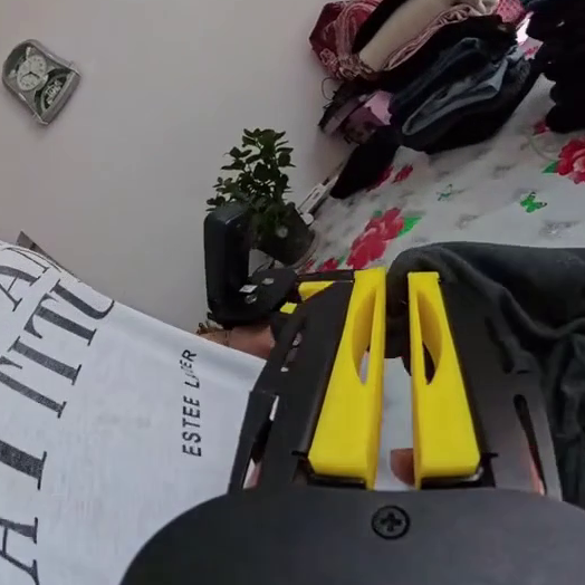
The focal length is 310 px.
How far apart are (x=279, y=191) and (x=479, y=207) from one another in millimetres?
785

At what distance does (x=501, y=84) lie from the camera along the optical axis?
0.512m

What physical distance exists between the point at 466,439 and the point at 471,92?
798 millimetres

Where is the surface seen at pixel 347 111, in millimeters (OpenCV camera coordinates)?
(223, -859, 1326)

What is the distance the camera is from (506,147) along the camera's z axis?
1.836 feet

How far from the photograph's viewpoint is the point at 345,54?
1223 mm

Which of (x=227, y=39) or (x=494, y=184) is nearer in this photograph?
(x=494, y=184)

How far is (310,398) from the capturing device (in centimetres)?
7.5

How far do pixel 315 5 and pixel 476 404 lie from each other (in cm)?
219.2

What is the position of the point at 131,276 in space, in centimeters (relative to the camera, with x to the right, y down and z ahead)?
(-87.2, -7.7, 161.4)

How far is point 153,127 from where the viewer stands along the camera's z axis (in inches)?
56.17

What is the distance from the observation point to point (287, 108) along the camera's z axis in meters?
1.543

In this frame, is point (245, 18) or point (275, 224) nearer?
point (275, 224)

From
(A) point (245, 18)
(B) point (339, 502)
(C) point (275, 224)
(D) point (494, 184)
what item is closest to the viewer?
(B) point (339, 502)

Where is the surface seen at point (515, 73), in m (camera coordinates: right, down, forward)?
(0.516, -0.557, 0.521)

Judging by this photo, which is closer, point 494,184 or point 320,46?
point 494,184

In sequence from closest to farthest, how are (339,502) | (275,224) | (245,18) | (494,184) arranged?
1. (339,502)
2. (494,184)
3. (275,224)
4. (245,18)

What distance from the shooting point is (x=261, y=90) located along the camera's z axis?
1.497m

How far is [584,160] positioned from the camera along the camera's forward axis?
0.344 metres

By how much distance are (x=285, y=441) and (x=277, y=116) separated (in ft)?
5.810

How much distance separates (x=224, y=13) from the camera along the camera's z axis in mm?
1304

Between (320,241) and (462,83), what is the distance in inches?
31.02

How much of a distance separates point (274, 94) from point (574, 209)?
1606 millimetres
